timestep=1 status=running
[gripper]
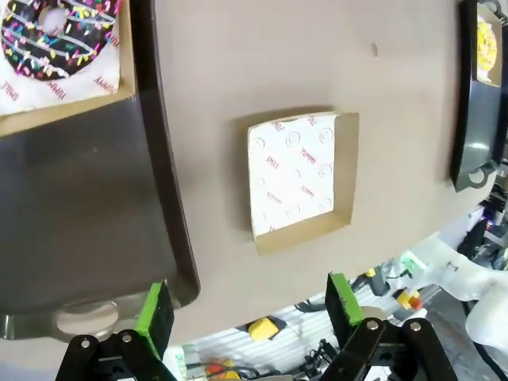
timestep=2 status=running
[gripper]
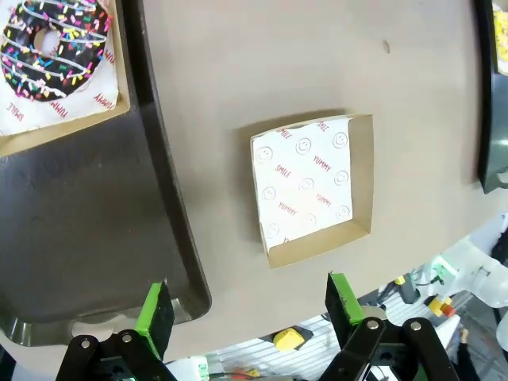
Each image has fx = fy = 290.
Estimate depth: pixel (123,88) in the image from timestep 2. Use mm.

Roughly 192 mm.

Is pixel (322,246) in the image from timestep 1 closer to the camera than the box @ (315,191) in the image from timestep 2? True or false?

False.

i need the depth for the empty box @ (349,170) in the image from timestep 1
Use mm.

Roughly 324 mm.

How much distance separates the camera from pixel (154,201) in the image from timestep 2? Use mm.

Roughly 256 mm.

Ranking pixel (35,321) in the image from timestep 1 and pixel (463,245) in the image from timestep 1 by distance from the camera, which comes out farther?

Pixel (463,245) in the image from timestep 1.

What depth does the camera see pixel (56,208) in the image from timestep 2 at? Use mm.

Roughly 227 mm.

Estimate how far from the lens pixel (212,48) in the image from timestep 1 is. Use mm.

Roughly 231 mm.

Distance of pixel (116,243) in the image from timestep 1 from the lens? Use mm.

Roughly 262 mm.

